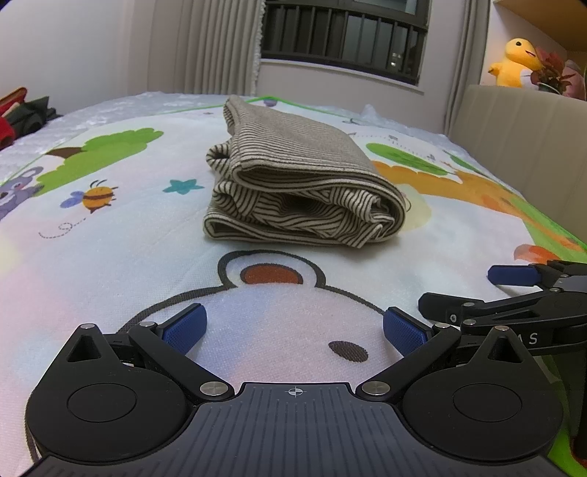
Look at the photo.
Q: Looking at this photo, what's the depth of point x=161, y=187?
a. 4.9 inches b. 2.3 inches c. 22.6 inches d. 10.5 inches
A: d
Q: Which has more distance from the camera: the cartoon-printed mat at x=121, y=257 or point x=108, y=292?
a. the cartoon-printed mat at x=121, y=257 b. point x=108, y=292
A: a
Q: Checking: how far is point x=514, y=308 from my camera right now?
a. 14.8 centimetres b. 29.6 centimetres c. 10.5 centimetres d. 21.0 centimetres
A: c
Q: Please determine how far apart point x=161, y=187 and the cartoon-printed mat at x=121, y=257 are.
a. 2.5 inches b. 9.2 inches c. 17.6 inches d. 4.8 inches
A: d
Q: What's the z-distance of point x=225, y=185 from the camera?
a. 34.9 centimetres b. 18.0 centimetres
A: b
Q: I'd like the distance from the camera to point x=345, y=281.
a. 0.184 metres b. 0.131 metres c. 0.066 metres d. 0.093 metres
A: a
